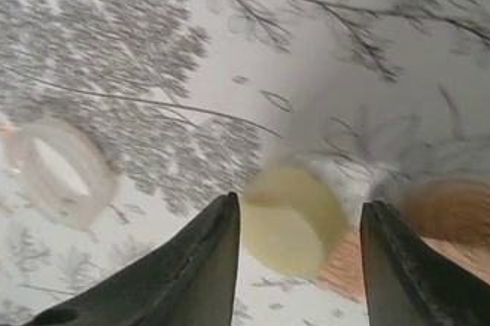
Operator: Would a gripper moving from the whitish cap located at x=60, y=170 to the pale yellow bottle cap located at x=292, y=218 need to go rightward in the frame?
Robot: Yes.
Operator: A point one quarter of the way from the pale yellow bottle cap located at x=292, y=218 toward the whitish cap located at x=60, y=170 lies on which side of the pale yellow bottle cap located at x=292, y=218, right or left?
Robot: Left.
